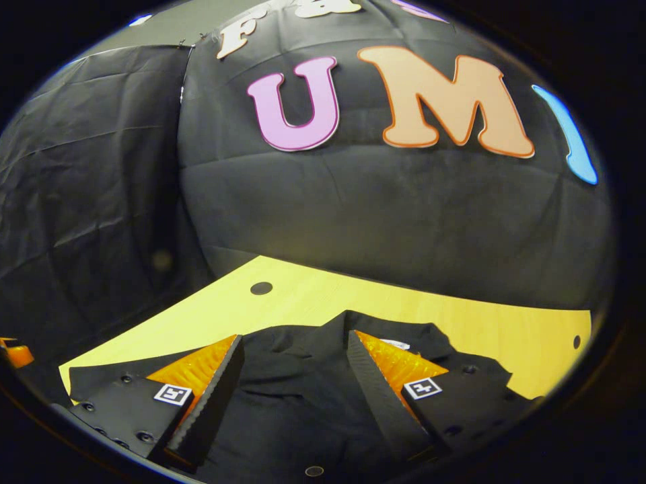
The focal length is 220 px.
Question: Find the distance between the surface at x=399, y=151 and the surface at x=415, y=131.
Answer: Approximately 2.8 inches

Question: Estimate depth: the surface at x=459, y=324.
Answer: Approximately 12.8 inches

Question: Depth estimate for the surface at x=189, y=169, please.
Answer: Approximately 27.6 inches

Question: Estimate the camera's range to the surface at x=415, y=131.
Answer: Approximately 16.0 inches

Question: which one closer to camera, the surface at x=201, y=258 or the surface at x=399, y=151?
Answer: The surface at x=399, y=151

